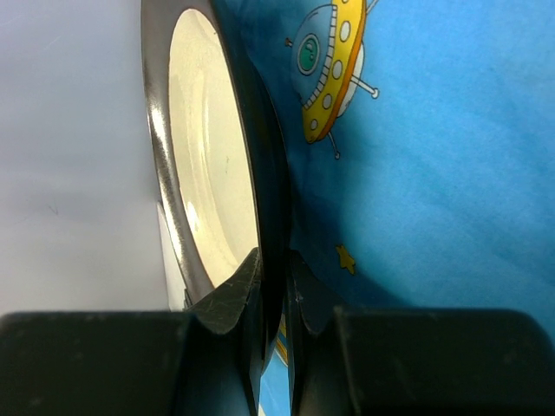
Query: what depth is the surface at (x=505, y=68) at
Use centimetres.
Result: Around 6.4 centimetres
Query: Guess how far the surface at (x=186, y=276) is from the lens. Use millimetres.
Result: Around 270 millimetres
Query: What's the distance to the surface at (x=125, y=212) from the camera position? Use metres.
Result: Around 0.570 metres
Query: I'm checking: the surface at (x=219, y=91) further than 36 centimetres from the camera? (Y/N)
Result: N
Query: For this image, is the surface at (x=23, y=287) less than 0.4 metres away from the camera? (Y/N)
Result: N
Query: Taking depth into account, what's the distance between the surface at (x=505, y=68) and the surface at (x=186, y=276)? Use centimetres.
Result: Around 24.8 centimetres
